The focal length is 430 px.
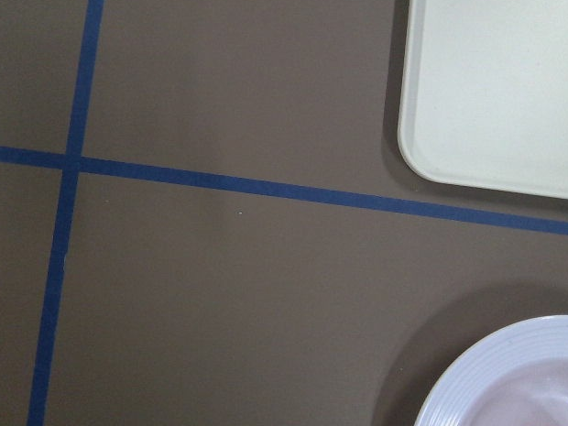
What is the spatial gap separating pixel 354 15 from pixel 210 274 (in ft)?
0.688

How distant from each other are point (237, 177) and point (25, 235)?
140mm

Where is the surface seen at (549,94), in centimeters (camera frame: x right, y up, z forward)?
(20.0, 8.9, 32.0)

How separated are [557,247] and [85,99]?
352 millimetres

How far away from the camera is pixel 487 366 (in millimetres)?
282

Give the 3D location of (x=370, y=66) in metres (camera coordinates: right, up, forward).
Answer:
(0.062, 0.105, 0.306)

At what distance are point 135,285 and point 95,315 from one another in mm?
31

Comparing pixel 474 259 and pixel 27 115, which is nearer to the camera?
pixel 27 115

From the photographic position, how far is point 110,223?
279mm

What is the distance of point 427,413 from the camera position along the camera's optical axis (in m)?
0.277

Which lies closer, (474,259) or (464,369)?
(464,369)

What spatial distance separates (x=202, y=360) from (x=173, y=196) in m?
0.110

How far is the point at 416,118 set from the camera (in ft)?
0.999

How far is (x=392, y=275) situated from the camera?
0.300m

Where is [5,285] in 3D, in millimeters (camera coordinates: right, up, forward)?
(-176, -46, 269)

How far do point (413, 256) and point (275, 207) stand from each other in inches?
4.13

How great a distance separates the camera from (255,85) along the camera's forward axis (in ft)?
0.970

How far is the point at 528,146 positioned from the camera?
315mm

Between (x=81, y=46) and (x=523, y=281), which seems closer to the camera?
(x=81, y=46)

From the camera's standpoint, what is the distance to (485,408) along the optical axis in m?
0.287

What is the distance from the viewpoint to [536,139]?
1.038 feet
